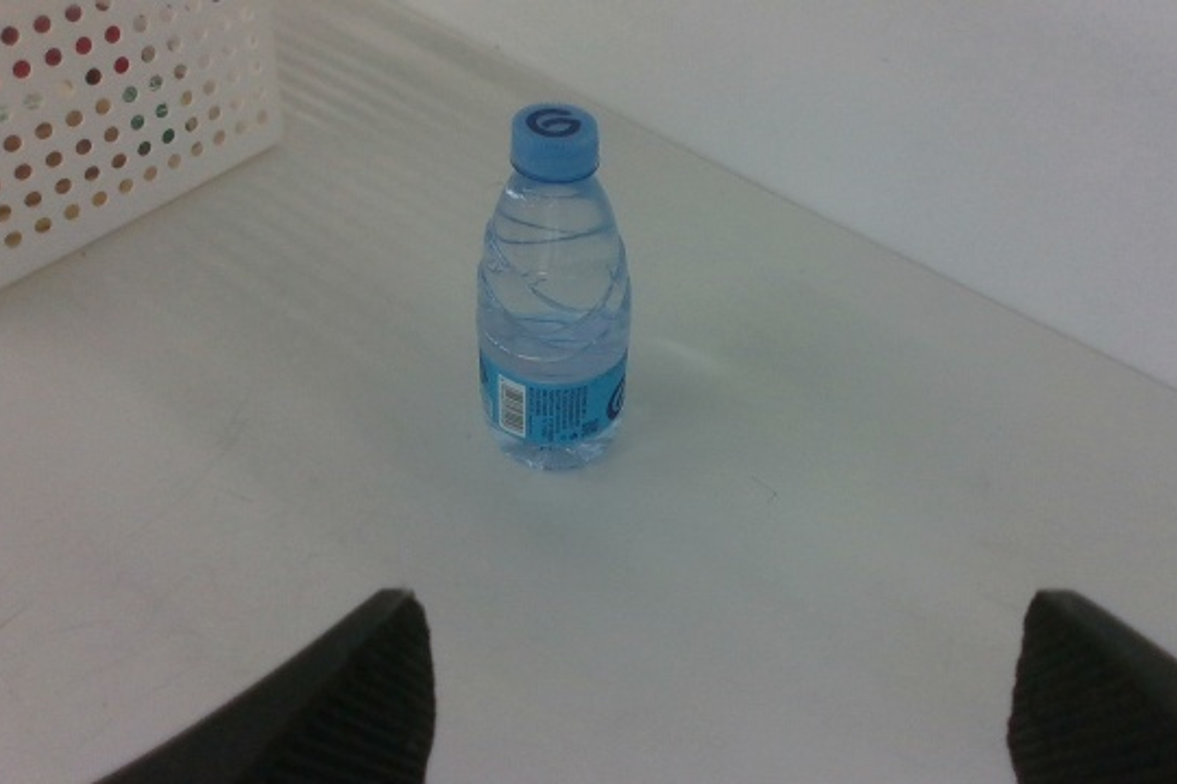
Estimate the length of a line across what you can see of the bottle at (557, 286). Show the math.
True size ~ 6.2 cm
Endpoints: (476, 286), (631, 286)
Apparent size = 631 - 476 = 155 px
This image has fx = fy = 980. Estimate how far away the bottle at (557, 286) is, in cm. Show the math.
Depth = focal length * true size / apparent size = 980 * 6.2 / 155 = 39.2 cm
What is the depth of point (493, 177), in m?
0.61
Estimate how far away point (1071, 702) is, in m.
0.10
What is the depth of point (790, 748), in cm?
37.6
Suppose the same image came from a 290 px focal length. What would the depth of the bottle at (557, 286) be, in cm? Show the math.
Depth = focal length * true size / apparent size = 290 * 6.2 / 155 = 11.6 cm
